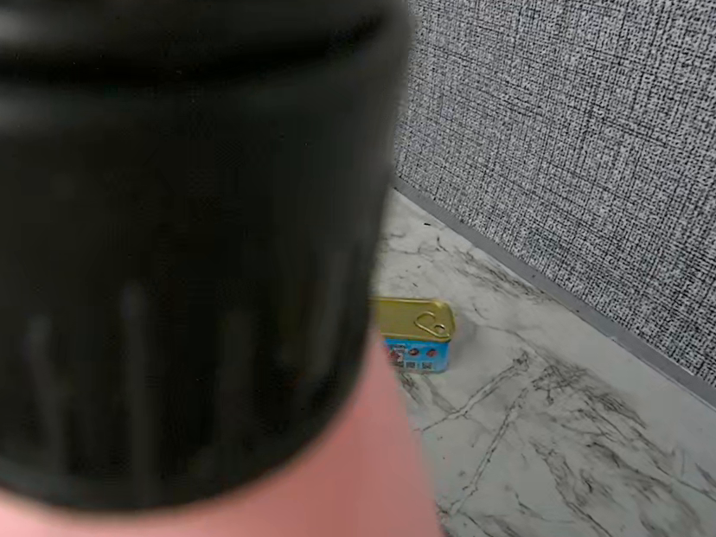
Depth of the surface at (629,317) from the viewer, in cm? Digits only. 74.6
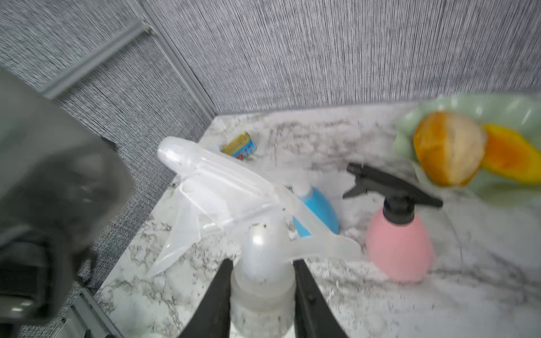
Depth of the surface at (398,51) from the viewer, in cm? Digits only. 44.0
